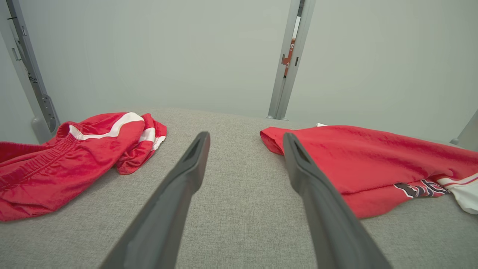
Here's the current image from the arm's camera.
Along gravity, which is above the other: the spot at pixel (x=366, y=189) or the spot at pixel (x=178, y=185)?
spot at pixel (x=178, y=185)
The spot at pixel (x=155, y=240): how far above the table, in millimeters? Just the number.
145
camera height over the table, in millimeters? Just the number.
206
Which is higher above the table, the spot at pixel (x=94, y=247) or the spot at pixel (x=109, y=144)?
spot at pixel (x=109, y=144)
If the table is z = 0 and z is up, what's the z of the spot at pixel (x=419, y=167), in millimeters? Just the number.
29
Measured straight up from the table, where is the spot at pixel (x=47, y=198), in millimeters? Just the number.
17
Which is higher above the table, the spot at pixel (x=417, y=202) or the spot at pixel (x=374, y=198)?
spot at pixel (x=374, y=198)
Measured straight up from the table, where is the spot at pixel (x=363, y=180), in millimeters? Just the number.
25
